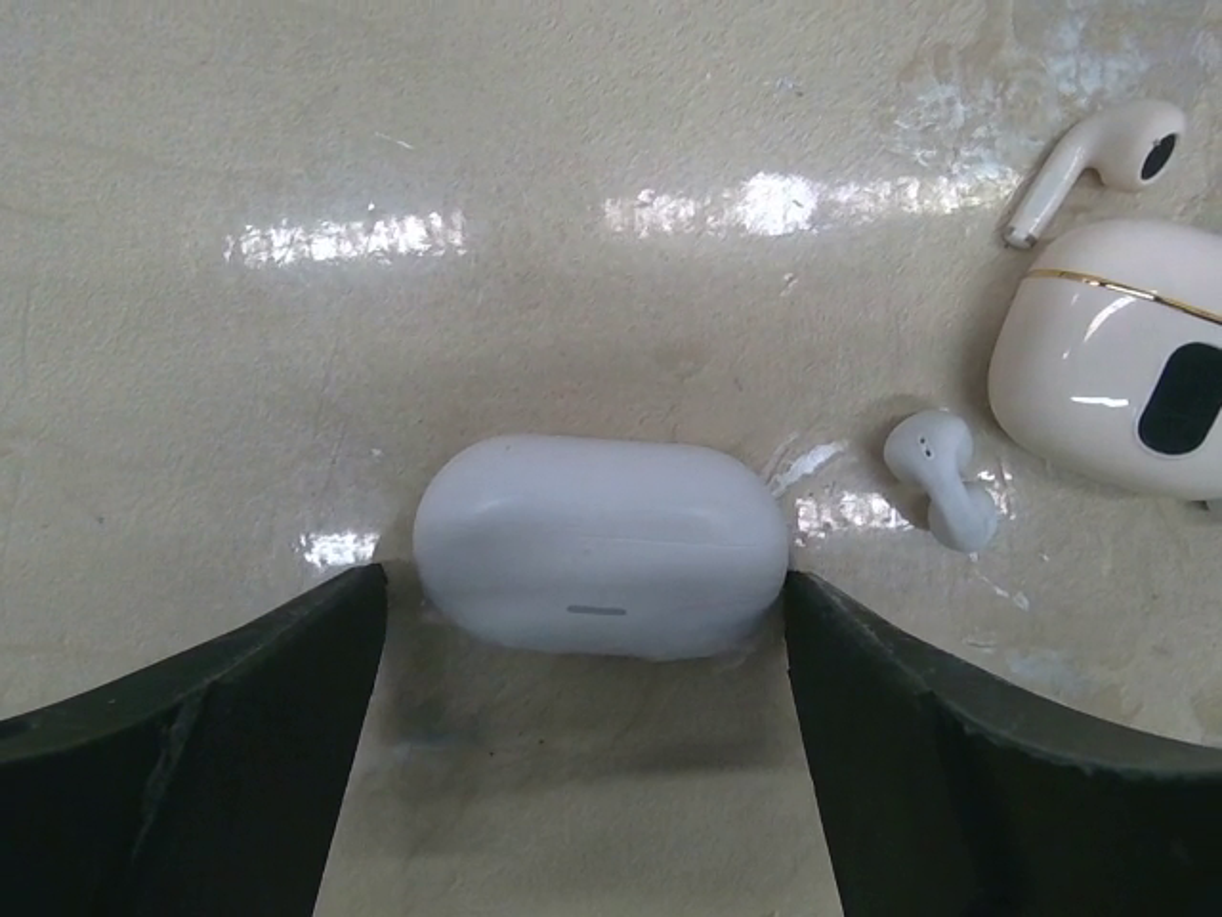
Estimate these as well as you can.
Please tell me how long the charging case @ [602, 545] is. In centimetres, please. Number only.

6.7

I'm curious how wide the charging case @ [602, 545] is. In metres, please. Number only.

0.038

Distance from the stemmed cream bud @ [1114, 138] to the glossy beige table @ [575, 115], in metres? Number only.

0.094

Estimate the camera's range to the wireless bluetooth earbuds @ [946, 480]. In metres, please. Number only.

0.128

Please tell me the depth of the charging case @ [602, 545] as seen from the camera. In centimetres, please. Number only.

12.6

